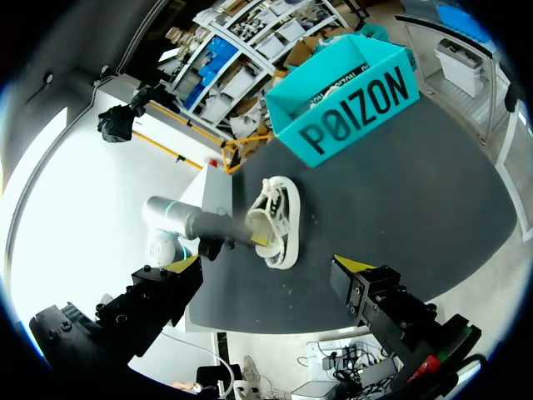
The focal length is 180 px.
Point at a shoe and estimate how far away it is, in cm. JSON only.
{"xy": [272, 217], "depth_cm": 41.0}
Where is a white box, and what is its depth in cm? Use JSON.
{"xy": [269, 46], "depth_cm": 146.5}
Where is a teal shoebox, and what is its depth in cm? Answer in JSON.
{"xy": [315, 121], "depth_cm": 35.8}
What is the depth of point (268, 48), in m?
1.489
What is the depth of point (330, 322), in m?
0.276
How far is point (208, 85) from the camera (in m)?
1.830
